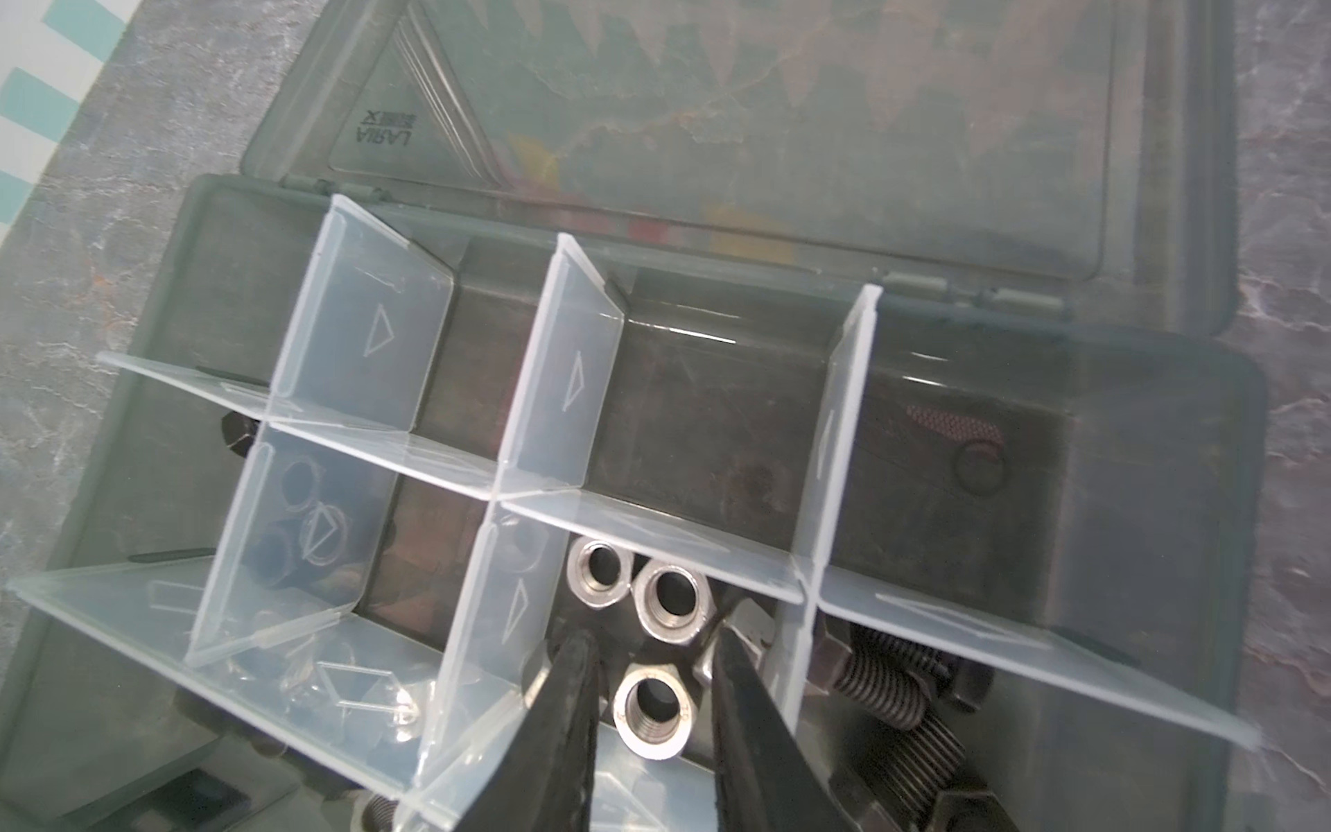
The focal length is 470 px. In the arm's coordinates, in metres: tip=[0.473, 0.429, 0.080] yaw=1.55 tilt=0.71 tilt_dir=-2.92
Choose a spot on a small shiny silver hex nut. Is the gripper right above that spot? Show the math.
Small shiny silver hex nut: pixel (755, 628)
Spot straight below the gripper: (683, 613)
Error right in the picture ~ 0.022 m
Error up in the picture ~ -0.003 m
Picture right, in the arm's axes = (cos(yaw), sin(yaw)) = (cos(1.55), sin(1.55)) = (0.021, 1.000)
Picture up, in the arm's axes = (-sin(yaw), cos(yaw)) = (-1.000, 0.021)
Move = error right * picture right + error up * picture up = 0.022 * (0.021, 1.000) + (-0.003) * (-1.000, 0.021) = (0.003, 0.022) m
New position = tip + move = (0.473, 0.429) + (0.003, 0.022) = (0.476, 0.451) m
Distance to move = sqrt(0.003**2 + 0.022**2) = 0.022 m
Lined up (within 0.02 m)? 0.022 >= 0.02, so no
